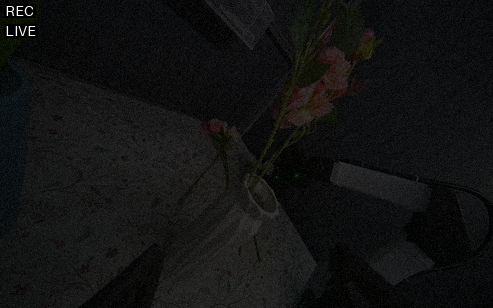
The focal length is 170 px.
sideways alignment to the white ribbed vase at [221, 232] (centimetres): left by 3.5
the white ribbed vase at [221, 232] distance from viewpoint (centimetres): 25.1
